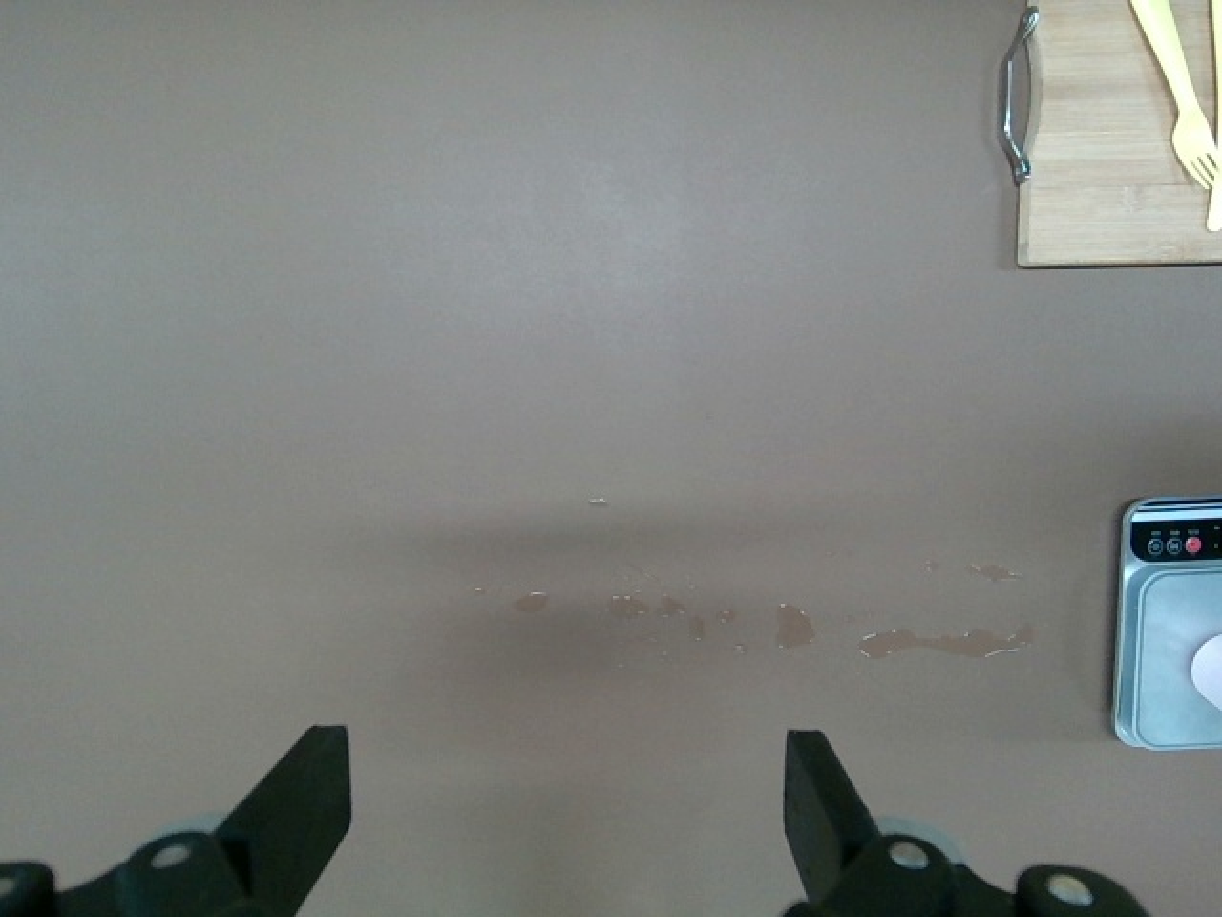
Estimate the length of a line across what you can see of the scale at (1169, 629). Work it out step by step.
Real size ≈ 19.4 cm
Edge pixels: (1167, 499), (1167, 749)
Apparent size = 749 − 499 = 250 px
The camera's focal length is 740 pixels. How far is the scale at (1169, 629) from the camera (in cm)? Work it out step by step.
Distance from the camera = focal length × real size ÷ apparent size = 740 × 19.4 ÷ 250 = 57.4 cm
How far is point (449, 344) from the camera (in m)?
0.554
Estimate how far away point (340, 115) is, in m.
0.530
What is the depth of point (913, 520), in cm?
57.6
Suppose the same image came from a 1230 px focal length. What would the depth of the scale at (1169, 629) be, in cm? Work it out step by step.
Distance from the camera = focal length × real size ÷ apparent size = 1230 × 19.4 ÷ 250 = 95.4 cm
